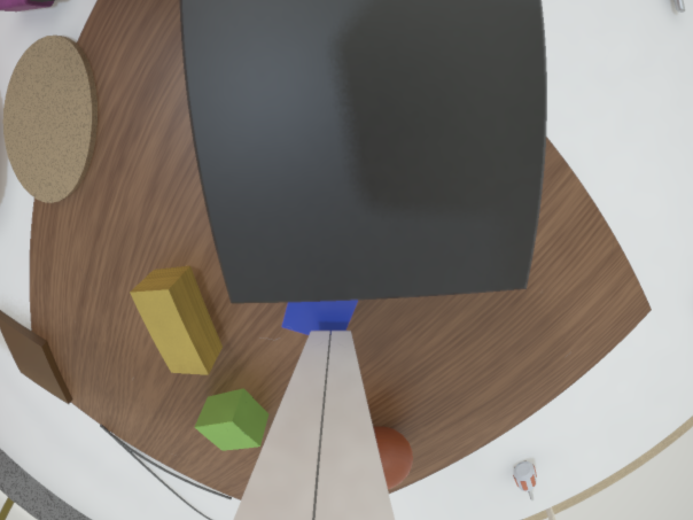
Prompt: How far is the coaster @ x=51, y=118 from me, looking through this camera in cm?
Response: 9.9 centimetres

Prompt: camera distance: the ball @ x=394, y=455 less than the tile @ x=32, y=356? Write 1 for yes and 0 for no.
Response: 1

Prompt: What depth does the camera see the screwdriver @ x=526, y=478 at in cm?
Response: 19.2 centimetres

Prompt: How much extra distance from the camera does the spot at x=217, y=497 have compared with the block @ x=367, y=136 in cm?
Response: 22.0 centimetres

